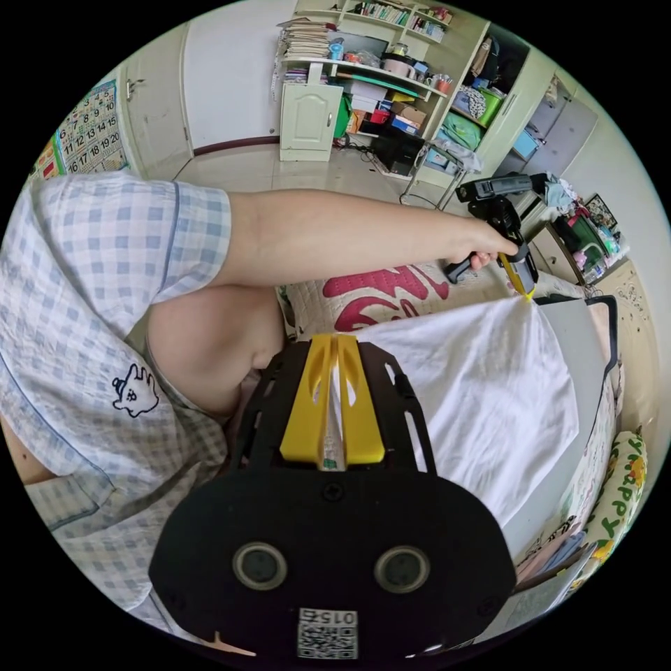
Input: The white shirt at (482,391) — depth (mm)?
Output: 185mm
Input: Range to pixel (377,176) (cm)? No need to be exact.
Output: 138cm
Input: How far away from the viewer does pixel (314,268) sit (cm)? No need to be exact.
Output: 16cm
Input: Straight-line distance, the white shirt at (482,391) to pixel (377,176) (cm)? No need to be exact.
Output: 195cm
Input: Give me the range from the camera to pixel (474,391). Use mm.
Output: 184mm
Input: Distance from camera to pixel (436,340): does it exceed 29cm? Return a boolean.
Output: false
